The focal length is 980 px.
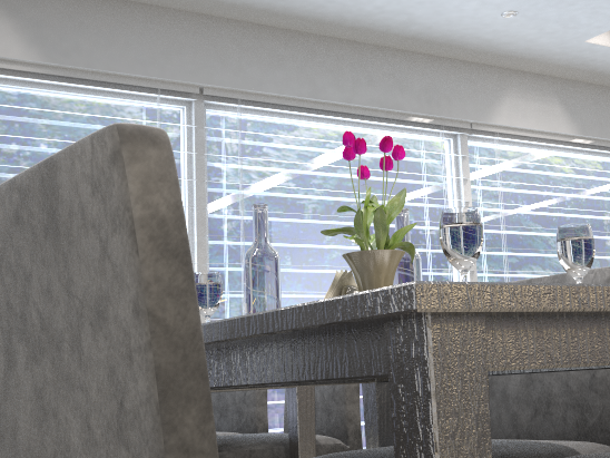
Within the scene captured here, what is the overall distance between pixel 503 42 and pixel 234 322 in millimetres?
5101

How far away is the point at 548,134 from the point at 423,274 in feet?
4.44

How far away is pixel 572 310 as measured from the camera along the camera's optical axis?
69cm

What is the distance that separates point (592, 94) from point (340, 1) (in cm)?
233

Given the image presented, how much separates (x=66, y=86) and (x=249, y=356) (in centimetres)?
412

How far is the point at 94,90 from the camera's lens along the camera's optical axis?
4.89 metres

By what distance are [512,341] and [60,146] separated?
14.2 ft

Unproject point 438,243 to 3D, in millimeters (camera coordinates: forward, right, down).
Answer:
(5840, 795, 86)

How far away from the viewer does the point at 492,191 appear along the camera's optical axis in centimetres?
612

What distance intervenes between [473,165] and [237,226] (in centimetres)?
170

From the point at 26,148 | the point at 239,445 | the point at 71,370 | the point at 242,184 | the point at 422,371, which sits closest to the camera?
the point at 422,371

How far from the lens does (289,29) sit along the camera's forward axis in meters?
5.36

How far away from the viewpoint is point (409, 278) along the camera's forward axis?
4.80 ft

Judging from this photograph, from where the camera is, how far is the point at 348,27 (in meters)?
5.35

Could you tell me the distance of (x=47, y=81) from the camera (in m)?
4.73

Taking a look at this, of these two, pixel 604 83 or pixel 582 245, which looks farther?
pixel 604 83

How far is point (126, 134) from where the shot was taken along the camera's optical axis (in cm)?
68

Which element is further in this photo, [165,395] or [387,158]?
[387,158]

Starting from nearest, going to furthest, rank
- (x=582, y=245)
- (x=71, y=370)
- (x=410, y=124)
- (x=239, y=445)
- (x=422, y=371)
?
(x=422, y=371) < (x=71, y=370) < (x=582, y=245) < (x=239, y=445) < (x=410, y=124)

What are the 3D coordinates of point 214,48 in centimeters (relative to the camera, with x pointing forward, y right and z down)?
(511, -47, -93)

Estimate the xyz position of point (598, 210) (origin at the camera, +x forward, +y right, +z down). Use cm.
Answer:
(657, 200, -13)

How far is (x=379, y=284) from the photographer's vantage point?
131 cm

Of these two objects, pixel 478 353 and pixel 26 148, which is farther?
pixel 26 148
